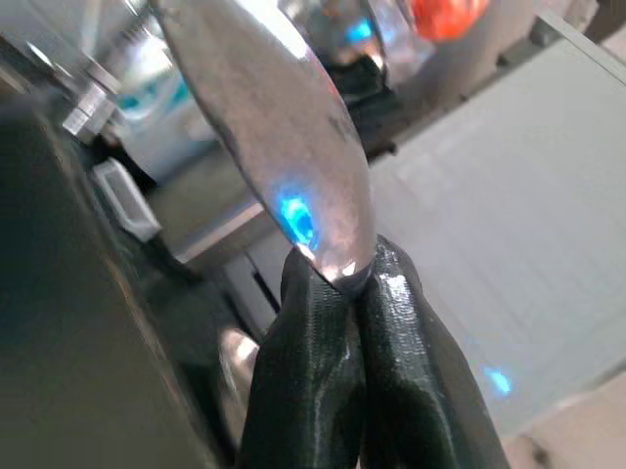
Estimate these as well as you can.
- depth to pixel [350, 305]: 6.8 centimetres
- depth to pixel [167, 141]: 45.1 centimetres
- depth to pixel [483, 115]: 74.0 centimetres
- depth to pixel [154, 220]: 39.9 centimetres
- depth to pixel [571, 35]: 71.5 centimetres
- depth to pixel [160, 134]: 44.5 centimetres
